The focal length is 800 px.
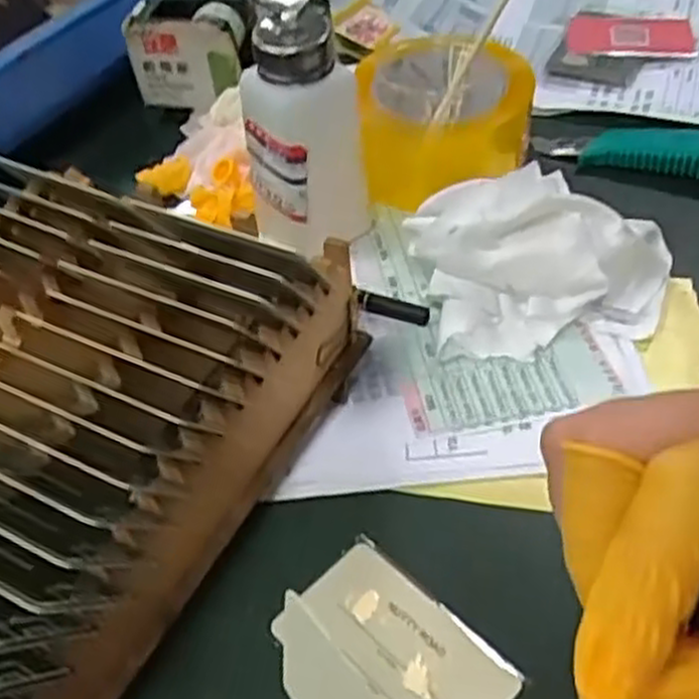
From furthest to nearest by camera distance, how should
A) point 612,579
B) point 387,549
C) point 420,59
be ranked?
point 420,59, point 387,549, point 612,579

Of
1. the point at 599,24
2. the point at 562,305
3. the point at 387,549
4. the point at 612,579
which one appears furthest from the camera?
the point at 599,24

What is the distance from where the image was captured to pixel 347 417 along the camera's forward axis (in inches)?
15.14

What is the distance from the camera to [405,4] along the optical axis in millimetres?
618

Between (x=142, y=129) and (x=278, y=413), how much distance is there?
0.295 meters

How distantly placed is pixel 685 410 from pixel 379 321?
259mm

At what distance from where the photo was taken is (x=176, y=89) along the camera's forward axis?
536 millimetres

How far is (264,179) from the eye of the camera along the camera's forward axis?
43.0cm

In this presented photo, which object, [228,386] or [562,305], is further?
[562,305]

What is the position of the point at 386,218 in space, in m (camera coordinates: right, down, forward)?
(0.022, -0.079, 0.482)

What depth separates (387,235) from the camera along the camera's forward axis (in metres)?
0.468

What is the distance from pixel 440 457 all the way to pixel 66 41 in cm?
35.0

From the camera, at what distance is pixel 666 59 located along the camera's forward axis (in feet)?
1.845

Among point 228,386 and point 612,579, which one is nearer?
point 612,579

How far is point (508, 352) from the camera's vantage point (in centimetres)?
40.0

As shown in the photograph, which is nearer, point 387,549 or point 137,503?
point 137,503

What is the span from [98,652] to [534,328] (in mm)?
250

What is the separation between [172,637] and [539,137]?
0.388 m

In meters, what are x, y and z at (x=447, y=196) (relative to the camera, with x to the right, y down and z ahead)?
(0.051, -0.079, 0.418)

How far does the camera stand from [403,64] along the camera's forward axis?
1.624 ft

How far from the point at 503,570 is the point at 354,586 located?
62mm

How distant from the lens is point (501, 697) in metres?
0.292

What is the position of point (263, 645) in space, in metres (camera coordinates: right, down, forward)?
(-0.034, 0.115, 0.309)
